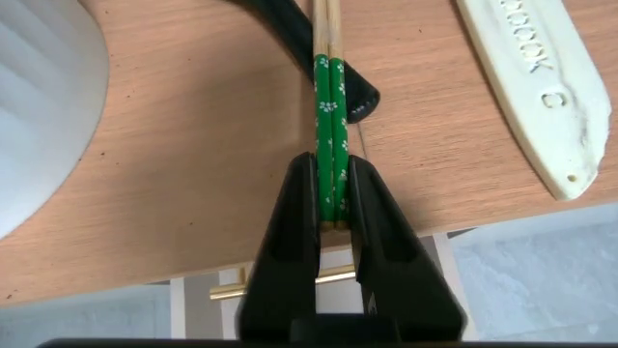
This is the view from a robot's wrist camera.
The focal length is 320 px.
> If I'm looking through this camera, how far away is the surface at <77, 279>? In metres, please. Return JSON.
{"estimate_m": 0.149}
> How far is the surface at <495, 43> from me, looking through this camera? In metres, please. Return JSON.
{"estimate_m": 0.178}
> In the actual world, the surface at <290, 128> is how far from the surface at <495, 43>? In metres, please. Return JSON.
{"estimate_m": 0.126}
